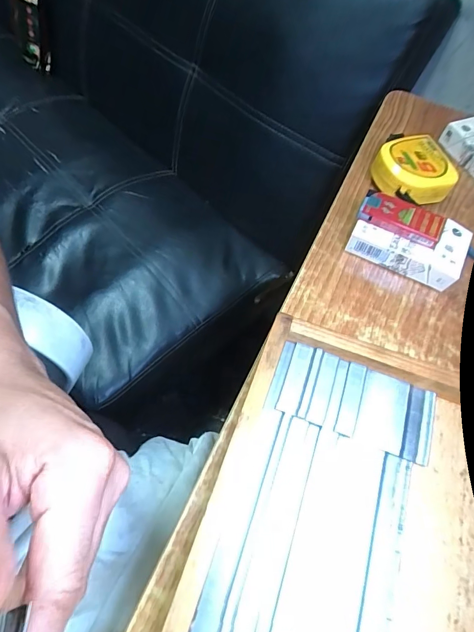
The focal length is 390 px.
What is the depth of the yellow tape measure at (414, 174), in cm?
37.0
